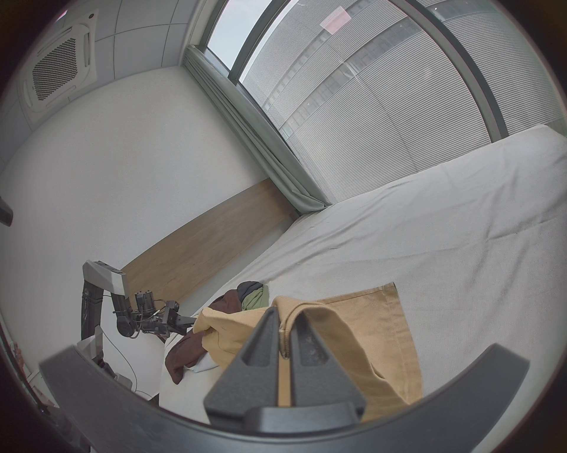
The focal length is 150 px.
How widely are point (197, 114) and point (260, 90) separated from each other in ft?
2.112

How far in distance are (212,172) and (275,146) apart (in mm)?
551

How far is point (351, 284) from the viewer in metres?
0.345

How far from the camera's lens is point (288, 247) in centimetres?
86.8

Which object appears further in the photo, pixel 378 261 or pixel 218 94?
pixel 218 94

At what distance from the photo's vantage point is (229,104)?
112.9 cm

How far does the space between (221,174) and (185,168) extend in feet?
0.986

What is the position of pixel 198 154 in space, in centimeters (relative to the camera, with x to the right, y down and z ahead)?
(-70.8, -61.1, 110.2)

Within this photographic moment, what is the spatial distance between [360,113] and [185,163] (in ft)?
4.322

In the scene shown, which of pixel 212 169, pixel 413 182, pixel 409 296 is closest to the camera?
pixel 409 296

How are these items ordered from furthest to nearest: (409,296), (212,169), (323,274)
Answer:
(212,169) → (323,274) → (409,296)

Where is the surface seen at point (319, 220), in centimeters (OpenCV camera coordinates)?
(24.3, -4.4, 98.3)

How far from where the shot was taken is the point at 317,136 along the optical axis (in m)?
1.061

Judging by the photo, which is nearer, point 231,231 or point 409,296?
point 409,296

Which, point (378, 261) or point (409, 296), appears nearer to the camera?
point (409, 296)

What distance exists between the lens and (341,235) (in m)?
0.615

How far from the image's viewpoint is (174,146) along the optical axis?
0.999 metres

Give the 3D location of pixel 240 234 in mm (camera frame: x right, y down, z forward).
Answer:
(-316, 55, 1118)

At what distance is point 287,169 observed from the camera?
47.56 inches

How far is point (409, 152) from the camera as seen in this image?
0.712 meters

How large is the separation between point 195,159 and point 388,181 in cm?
146.3

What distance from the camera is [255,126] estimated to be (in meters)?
1.124

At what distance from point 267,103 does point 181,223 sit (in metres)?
1.247
